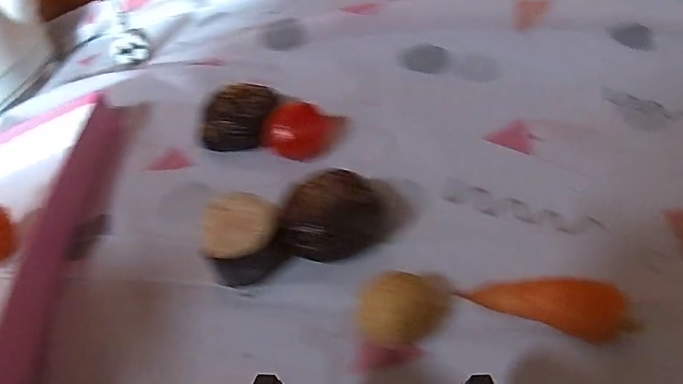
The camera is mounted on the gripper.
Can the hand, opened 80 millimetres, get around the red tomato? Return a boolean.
True
